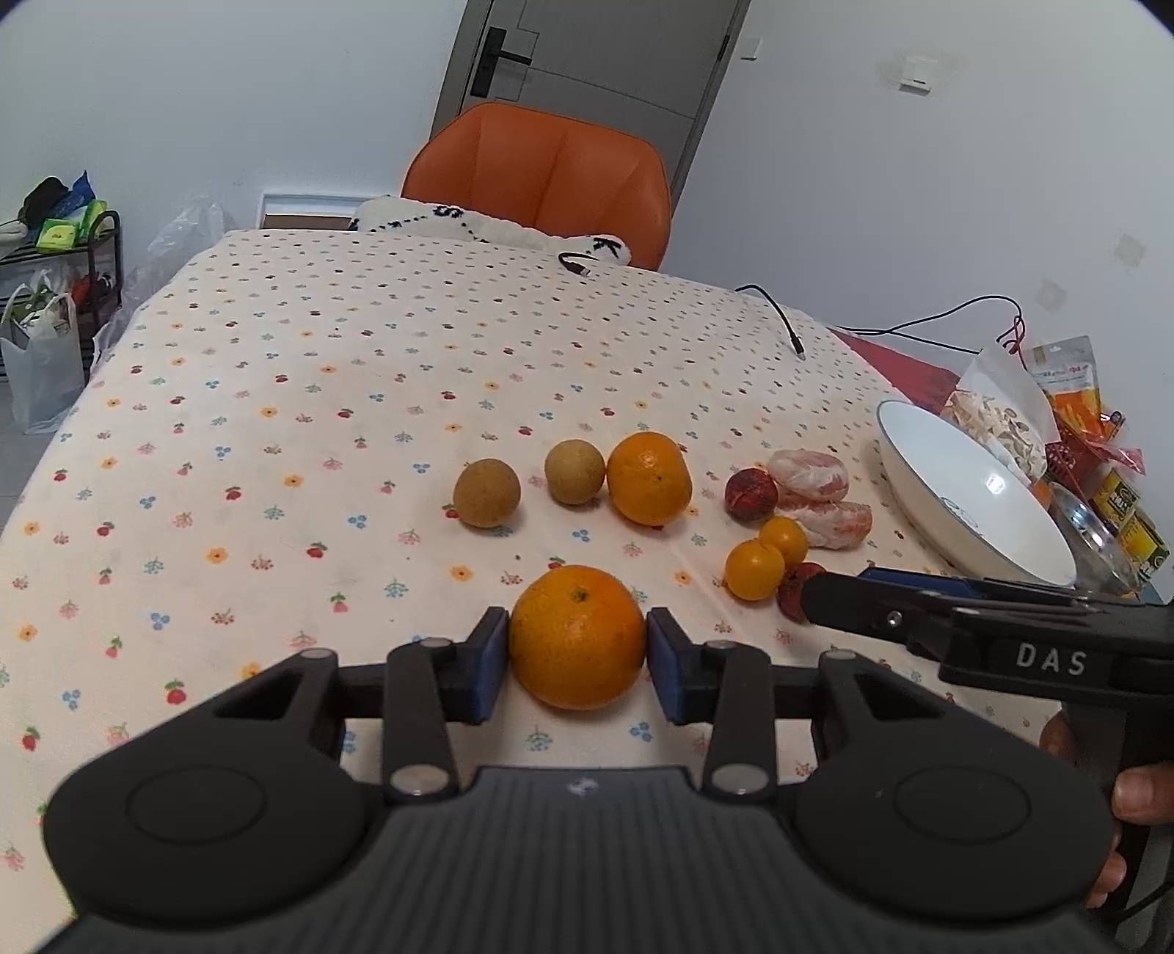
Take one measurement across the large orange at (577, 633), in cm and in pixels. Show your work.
Real span ≈ 4.0 cm
Edge pixels: (577, 566), (577, 709)
Apparent span = 709 − 566 = 143 px
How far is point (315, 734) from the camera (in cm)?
7.0
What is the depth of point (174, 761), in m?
0.051
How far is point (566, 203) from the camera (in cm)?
90.3
